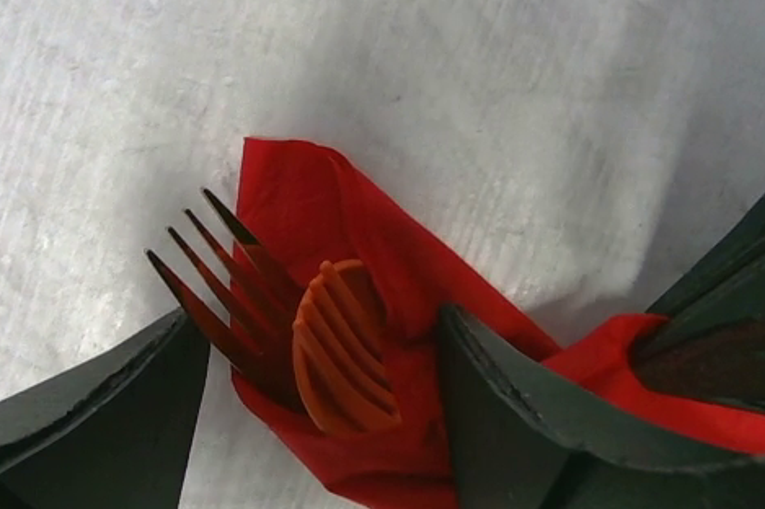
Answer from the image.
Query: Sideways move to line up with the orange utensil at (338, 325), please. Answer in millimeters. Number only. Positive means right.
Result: 4
